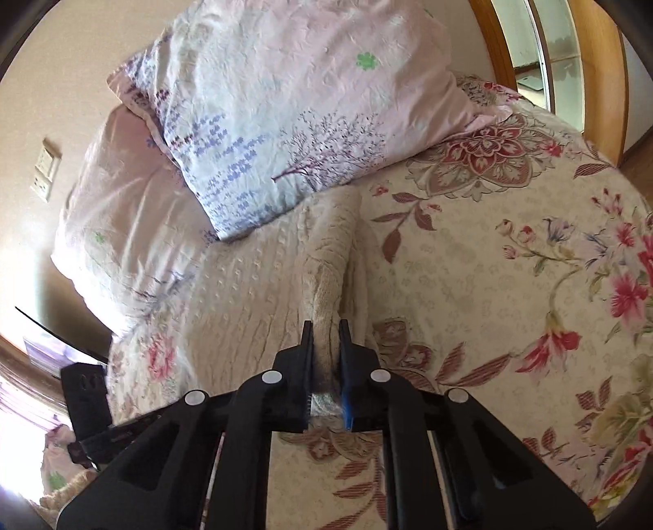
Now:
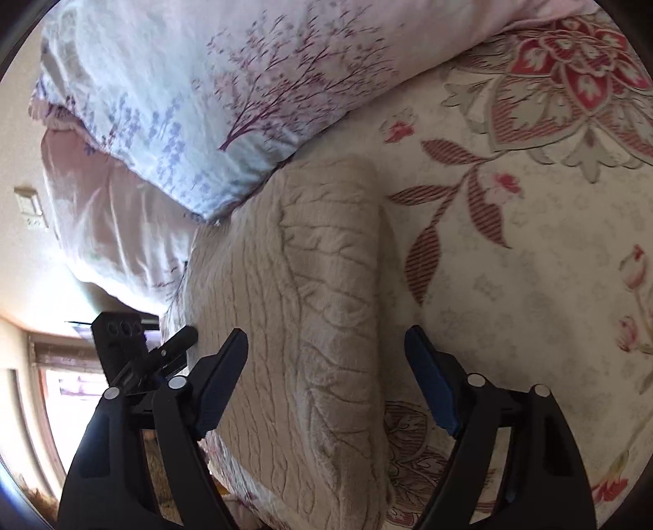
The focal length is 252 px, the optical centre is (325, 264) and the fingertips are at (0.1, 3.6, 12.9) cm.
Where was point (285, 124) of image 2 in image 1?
[320, 175]
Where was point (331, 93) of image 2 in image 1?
[351, 163]
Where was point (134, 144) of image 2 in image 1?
[205, 154]
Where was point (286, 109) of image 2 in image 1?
[325, 166]
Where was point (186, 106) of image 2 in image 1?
[267, 143]
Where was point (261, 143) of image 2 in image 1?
[300, 183]
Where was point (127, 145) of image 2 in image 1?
[196, 152]
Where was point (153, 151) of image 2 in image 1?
[219, 164]
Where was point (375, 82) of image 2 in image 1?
[374, 162]
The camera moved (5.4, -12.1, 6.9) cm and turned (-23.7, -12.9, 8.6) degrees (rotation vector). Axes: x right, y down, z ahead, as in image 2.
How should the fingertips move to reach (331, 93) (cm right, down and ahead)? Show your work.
Match in image 1: (351, 163)
Lens distortion: too large to triangulate
Depth ≈ 12.3 cm
Right of the camera ≈ 0.3 cm
Down from the camera ≈ -10.0 cm
Offset = (right, down, depth) − fingertips = (0.3, -10.0, 12.3) − (0.1, 3.6, 12.9) = (0.2, -13.6, -0.6) cm
Between the fingers? no
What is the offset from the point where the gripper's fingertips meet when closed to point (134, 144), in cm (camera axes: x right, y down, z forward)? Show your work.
Match in image 1: (205, 154)
Lens distortion: too large to triangulate
Depth ≈ 17.0 cm
Right of the camera ≈ -18.5 cm
Down from the camera ≈ -11.6 cm
Offset = (right, down, depth) − fingertips = (-18.5, -11.6, 17.0) − (0.1, 3.6, 12.9) = (-18.6, -15.2, 4.1) cm
Between the fingers? no
